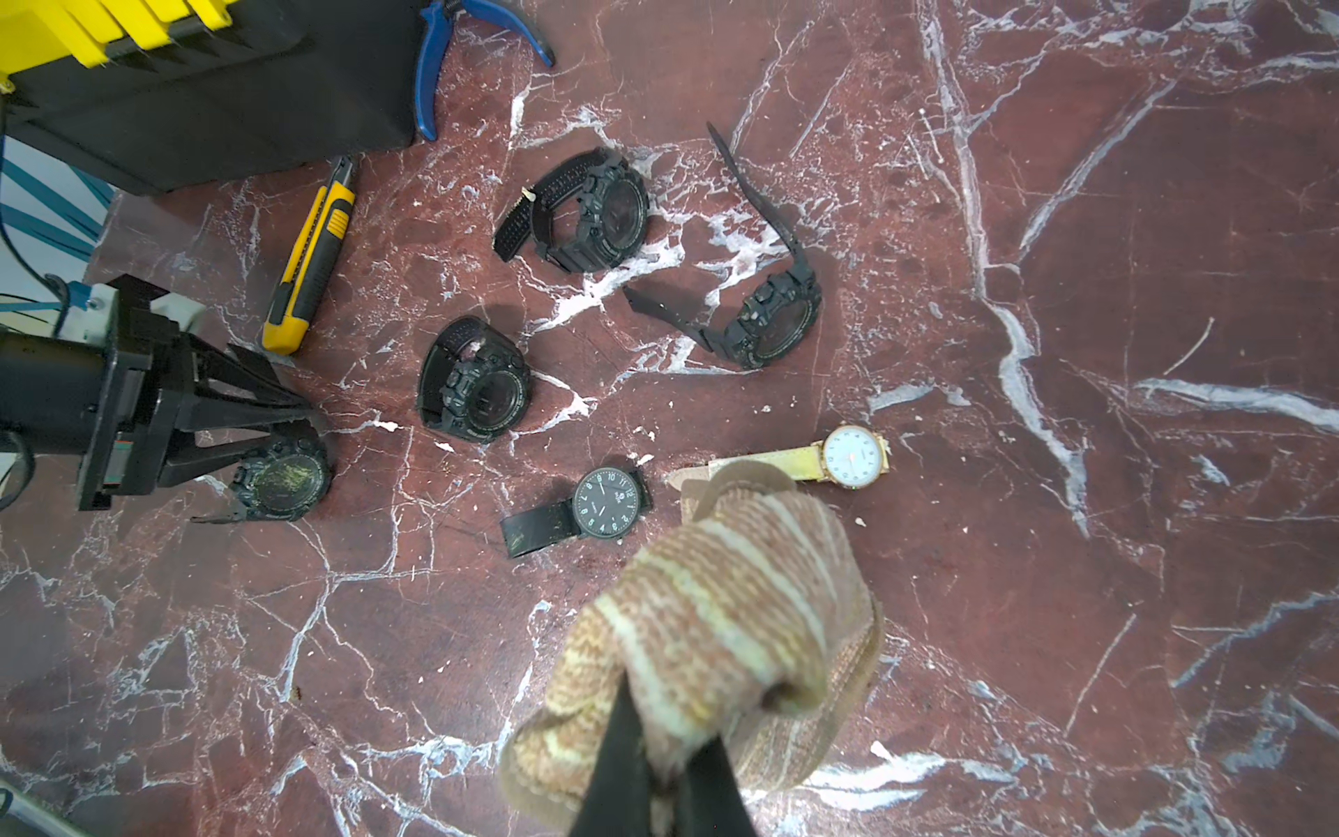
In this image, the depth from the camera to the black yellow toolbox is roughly 13.2 inches.
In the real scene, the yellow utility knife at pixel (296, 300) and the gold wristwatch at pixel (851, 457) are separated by 16.2 inches, point to point.
